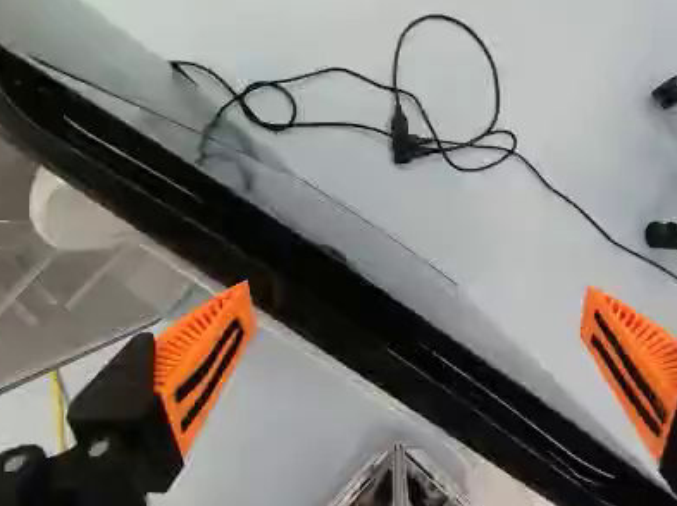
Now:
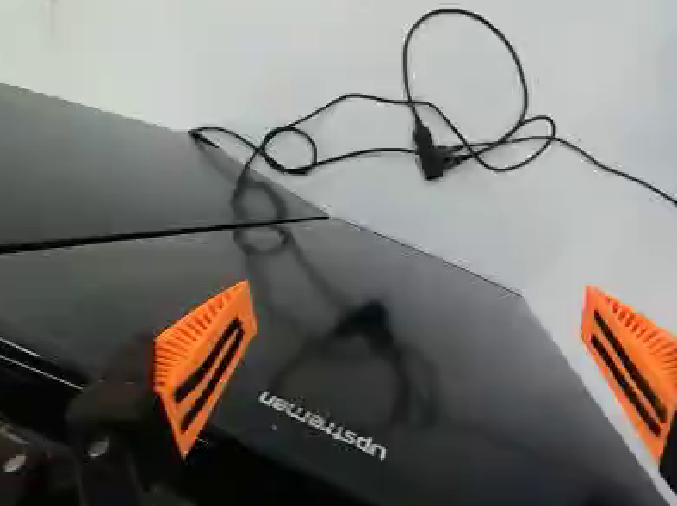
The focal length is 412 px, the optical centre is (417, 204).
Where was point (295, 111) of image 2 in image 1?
[279, 70]
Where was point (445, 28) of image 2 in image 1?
[439, 32]
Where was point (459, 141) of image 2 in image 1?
[430, 135]
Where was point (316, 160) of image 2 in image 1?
[293, 121]
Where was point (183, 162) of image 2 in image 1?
[175, 84]
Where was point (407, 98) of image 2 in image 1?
[392, 85]
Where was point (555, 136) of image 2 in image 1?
[514, 151]
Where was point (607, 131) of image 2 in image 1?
[557, 156]
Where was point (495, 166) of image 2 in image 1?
[458, 164]
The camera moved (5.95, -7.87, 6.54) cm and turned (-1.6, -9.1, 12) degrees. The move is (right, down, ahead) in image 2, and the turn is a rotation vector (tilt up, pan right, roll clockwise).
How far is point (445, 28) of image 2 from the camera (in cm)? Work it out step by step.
Match in image 1: (439, 32)
Lens distortion: small
Without the rotation = (439, 32) rotated by (1.6, 9.1, -12) degrees = (467, 8)
Disparity in x = 467 - 445 = 22 px
Pixels from centre = 467 - 417 = 50 px
Depth = (focal length * move right - pixels from centre * move ahead) / disparity = (412 * 5.95 - 50 * 6.54) / 22 = (2451.4 - 327) / 22 = 2124.4 / 22 = 96.6 cm
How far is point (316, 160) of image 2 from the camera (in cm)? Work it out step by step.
Match in image 1: (293, 121)
Lens distortion: small
Without the rotation = (293, 121) rotated by (1.6, 9.1, -12) degrees = (346, 132)
Disparity in x = 346 - 316 = 30 px
Pixels from centre = 346 - 417 = -71 px
Depth = (focal length * move right - pixels from centre * move ahead) / disparity = (412 * 5.95 - (-71) * 6.54) / 30 = (2451.4 - (-464.34)) / 30 = 2915.74 / 30 = 97.2 cm
